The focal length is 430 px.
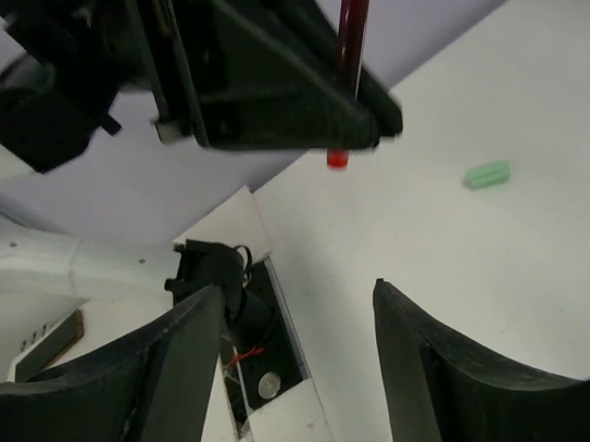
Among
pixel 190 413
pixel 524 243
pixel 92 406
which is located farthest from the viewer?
pixel 524 243

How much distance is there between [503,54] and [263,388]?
1.749ft

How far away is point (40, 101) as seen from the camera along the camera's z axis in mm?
252

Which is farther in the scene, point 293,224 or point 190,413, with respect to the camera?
point 293,224

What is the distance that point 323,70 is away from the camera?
6.24 inches

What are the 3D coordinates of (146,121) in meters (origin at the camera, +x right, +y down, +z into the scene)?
(-0.220, -0.147, 0.647)

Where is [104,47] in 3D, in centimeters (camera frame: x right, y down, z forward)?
(-10.0, -9.2, 23.2)

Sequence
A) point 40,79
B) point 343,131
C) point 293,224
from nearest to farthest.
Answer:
point 343,131 → point 40,79 → point 293,224

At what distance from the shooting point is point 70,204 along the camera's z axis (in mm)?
696

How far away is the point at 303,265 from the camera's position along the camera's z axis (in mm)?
564

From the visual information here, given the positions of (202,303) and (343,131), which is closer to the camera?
(202,303)

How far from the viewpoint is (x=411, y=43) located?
679 millimetres

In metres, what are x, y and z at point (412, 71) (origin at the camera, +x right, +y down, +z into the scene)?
(0.194, -0.247, 0.706)

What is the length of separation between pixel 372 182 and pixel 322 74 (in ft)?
1.42

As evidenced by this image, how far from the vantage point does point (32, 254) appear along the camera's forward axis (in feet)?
1.36

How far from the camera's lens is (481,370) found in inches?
2.77

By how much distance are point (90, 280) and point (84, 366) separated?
1.234 feet

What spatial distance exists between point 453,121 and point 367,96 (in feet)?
1.45

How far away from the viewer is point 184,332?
103 millimetres

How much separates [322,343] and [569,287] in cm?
25.2

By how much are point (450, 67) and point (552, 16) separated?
0.14 meters

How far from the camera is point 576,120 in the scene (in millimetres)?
453

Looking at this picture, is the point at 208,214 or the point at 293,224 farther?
the point at 208,214
